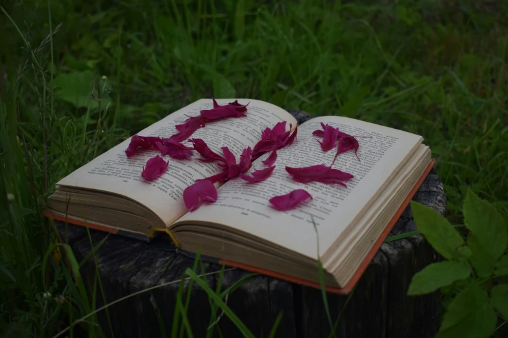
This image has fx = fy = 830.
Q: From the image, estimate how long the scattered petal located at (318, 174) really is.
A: Approximately 0.049 m
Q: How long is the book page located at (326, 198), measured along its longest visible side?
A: Approximately 0.183 m
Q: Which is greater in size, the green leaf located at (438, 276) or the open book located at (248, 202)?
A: The open book
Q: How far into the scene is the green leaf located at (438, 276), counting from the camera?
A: Approximately 0.549 m
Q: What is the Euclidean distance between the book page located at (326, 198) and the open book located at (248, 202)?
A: Approximately 0.056 m
